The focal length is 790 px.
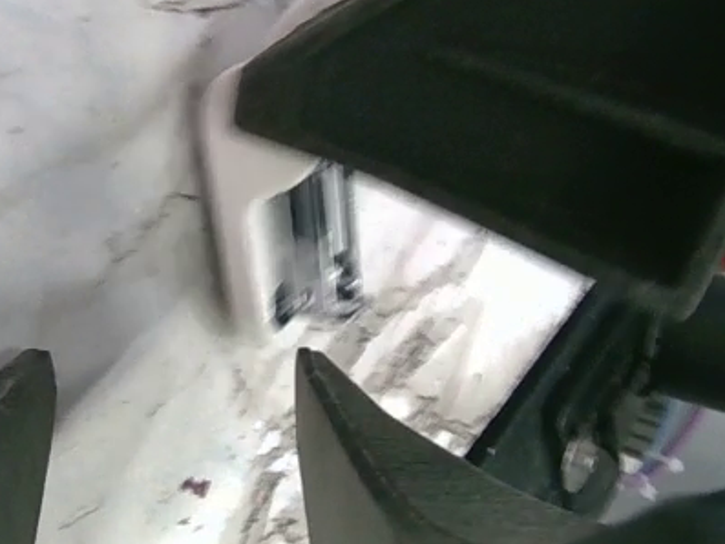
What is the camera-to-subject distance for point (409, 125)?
0.444ft

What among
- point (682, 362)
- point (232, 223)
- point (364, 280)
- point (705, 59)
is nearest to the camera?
point (705, 59)

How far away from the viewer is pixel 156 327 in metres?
0.17

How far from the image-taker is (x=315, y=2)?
0.15 m

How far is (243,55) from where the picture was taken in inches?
6.73

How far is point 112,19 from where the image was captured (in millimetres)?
142

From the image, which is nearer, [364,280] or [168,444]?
[168,444]

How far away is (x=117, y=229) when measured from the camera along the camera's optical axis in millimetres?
153

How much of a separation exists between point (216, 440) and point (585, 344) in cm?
21.6

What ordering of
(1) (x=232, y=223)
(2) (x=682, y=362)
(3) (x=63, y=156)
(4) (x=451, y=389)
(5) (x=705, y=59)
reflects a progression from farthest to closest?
1. (2) (x=682, y=362)
2. (4) (x=451, y=389)
3. (1) (x=232, y=223)
4. (3) (x=63, y=156)
5. (5) (x=705, y=59)

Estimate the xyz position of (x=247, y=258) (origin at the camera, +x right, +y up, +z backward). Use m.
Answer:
(-0.025, 0.003, -0.169)

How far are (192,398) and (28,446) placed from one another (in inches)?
2.67

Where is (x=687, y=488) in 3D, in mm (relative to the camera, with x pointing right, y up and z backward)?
(194, -133, -530)

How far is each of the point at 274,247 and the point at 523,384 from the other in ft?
0.63

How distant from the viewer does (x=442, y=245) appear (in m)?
0.26

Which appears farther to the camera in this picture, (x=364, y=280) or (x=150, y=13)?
(x=364, y=280)

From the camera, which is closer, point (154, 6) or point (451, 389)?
point (154, 6)

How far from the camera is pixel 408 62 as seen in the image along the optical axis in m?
0.13

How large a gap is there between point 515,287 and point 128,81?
191 millimetres

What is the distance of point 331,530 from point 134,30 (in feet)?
0.33

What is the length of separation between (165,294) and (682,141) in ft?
0.33

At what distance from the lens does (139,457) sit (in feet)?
0.56

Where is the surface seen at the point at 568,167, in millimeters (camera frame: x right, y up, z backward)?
(30, 16, -127)
